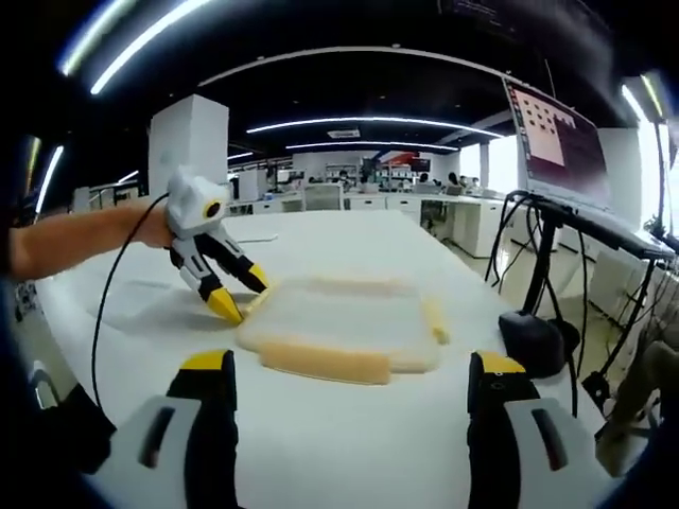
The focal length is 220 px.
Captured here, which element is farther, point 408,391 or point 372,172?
point 372,172

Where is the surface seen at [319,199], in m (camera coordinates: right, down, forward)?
(-0.341, -0.624, 2.303)

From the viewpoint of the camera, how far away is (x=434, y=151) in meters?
5.136

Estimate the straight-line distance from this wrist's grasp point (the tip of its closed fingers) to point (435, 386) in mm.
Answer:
73

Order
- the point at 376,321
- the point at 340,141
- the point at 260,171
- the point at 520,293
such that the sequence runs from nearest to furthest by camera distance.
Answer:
the point at 376,321 < the point at 520,293 < the point at 260,171 < the point at 340,141

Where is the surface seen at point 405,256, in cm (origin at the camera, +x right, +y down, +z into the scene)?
(10.9, -0.5, 44.7)

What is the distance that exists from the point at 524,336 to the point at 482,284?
0.159m

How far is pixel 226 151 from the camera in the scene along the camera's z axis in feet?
10.303

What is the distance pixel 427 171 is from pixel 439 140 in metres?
1.109

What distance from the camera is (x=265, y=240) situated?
60.5cm

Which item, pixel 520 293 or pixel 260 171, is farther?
pixel 260 171

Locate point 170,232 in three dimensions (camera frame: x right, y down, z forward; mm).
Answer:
(-222, -32, 205)

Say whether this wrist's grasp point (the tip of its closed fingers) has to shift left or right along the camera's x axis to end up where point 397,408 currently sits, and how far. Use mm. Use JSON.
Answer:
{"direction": "right", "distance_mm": 21}

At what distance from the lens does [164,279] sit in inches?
13.48

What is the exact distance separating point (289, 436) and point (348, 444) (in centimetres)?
3.9

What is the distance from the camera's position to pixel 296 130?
484.6 centimetres

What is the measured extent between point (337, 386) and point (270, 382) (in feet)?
0.183

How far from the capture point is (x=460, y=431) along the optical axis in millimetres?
103

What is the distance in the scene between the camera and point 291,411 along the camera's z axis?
12.8 cm

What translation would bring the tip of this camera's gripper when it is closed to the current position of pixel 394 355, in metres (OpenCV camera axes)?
(0.026, 0.031, 0.056)

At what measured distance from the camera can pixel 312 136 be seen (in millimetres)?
5006

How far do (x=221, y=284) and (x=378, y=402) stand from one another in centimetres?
20.0

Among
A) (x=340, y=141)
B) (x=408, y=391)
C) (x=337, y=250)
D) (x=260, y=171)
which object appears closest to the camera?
(x=408, y=391)

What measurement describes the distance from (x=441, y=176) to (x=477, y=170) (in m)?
1.119

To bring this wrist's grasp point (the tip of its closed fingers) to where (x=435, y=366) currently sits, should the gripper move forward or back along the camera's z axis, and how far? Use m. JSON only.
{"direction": "forward", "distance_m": 0.040}

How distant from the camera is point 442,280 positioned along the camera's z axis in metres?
0.332

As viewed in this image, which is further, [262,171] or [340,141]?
[340,141]
